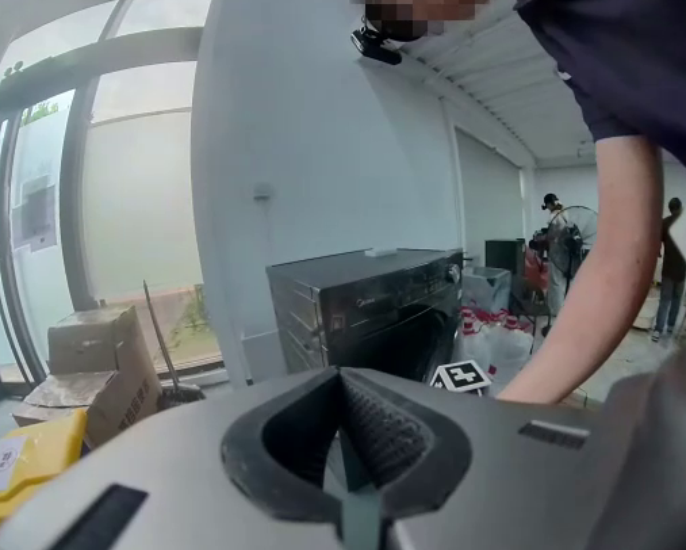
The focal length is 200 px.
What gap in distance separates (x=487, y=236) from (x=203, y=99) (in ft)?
12.214

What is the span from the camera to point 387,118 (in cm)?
142.5

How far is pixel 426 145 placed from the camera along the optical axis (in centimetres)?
170.1

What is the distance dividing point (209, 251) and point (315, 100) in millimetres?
1198

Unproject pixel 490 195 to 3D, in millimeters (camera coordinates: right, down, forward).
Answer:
(2420, -1268, 2788)

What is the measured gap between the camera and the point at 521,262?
208.3cm

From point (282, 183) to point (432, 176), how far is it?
1461mm

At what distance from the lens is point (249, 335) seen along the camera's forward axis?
111.6cm

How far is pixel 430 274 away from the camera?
59.2 cm

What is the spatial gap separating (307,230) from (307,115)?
2.552 feet

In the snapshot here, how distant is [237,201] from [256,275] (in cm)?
43.1

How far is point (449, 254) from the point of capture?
0.678 meters

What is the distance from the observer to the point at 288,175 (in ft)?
3.659

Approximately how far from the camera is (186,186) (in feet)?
3.479

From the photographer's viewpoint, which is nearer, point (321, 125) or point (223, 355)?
point (223, 355)

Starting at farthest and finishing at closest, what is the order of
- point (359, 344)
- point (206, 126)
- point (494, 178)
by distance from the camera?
point (494, 178), point (206, 126), point (359, 344)

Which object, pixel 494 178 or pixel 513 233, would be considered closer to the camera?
pixel 494 178

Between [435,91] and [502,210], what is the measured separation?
257.7cm

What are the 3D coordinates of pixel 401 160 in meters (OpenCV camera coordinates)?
(0.498, -0.962, 1.544)

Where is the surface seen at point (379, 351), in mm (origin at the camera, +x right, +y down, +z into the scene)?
(94, 197, 506)

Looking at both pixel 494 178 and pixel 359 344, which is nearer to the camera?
pixel 359 344

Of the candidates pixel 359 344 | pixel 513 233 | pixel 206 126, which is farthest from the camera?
pixel 513 233

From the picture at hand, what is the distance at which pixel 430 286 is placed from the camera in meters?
0.597
